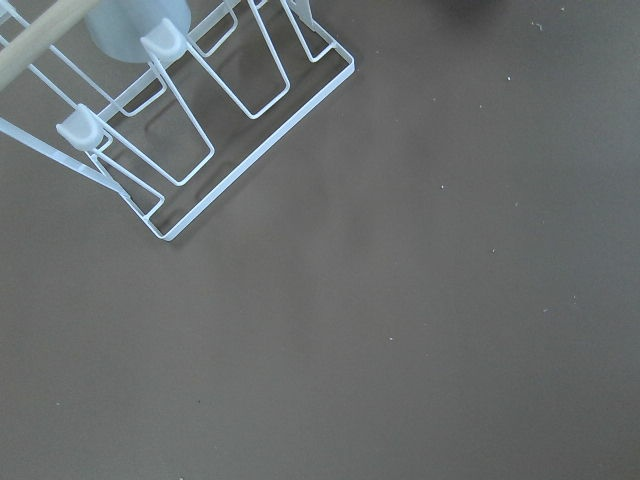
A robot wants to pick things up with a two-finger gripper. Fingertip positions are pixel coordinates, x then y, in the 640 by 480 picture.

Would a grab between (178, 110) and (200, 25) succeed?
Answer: Yes

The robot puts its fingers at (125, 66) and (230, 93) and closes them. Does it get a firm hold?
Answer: Yes

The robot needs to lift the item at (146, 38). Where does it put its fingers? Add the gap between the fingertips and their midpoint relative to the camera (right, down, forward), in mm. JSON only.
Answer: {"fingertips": [[166, 105], [189, 27]], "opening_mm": 53, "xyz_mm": [-88, -109, 287]}

